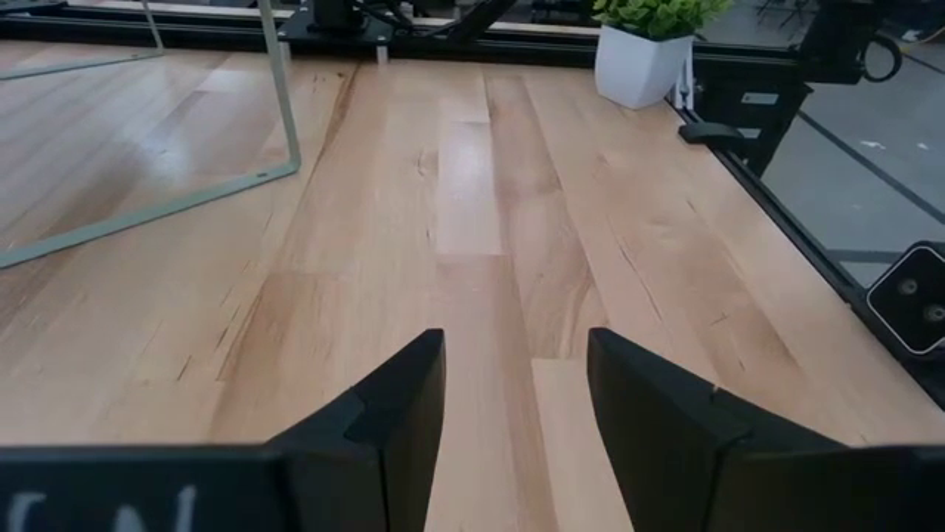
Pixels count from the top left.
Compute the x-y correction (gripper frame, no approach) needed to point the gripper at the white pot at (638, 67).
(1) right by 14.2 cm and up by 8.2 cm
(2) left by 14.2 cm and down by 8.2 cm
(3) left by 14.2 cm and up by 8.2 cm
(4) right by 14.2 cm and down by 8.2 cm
1
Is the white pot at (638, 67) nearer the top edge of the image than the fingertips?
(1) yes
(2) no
1
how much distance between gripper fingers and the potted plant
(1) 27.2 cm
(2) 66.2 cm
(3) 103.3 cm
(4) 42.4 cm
4
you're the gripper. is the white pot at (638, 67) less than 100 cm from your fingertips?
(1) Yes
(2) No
1
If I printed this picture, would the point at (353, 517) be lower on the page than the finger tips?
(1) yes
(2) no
1
